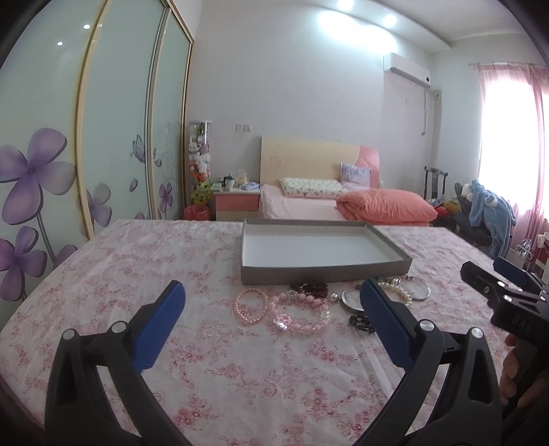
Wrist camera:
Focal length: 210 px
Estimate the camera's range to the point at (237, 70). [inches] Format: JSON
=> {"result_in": 75.1}
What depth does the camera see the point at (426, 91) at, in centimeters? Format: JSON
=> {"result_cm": 213.6}
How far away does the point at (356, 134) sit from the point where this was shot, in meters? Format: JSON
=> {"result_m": 2.326}
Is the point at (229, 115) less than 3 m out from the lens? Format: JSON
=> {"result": true}
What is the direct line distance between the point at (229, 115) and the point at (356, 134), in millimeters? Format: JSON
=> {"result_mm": 1543}
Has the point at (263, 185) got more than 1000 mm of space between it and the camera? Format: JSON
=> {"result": true}
